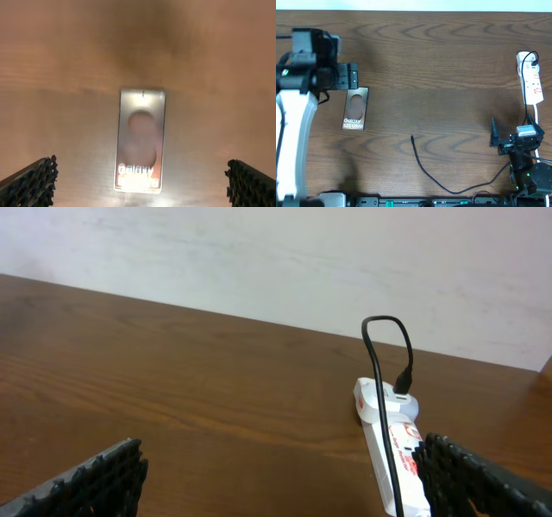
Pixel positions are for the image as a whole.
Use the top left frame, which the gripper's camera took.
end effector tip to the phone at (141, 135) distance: 0.219 m
